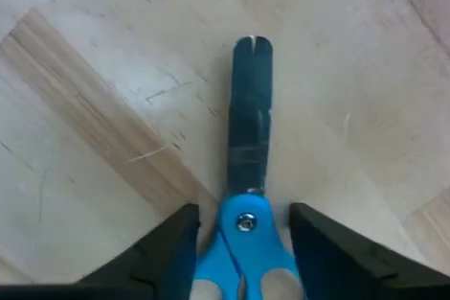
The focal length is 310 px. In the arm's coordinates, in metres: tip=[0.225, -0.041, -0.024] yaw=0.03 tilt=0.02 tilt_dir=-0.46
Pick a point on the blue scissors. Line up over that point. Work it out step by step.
Blue scissors: at (246, 252)
Going straight down, the gripper lands at: (250, 221)
Offset right in the picture ~ -0.003 m
Offset up in the picture ~ -0.001 m
Picture right, in the arm's axes = (cos(yaw), sin(yaw)) = (cos(0.03), sin(0.03)) = (1.000, 0.030)
Picture up, in the arm's axes = (-sin(yaw), cos(yaw)) = (-0.030, 1.000)
Move = offset right * picture right + offset up * picture up = -0.003 * (1.000, 0.030) + (-0.001) * (-0.030, 1.000) = (-0.003, -0.001) m
New position = tip + move = (0.225, -0.041) + (-0.003, -0.001) = (0.222, -0.042) m
Length of the move = sqrt((-0.003)**2 + (-0.001)**2) = 0.003 m
Lined up before the move (within 0.02 m)? 0.003 < 0.02, so yes
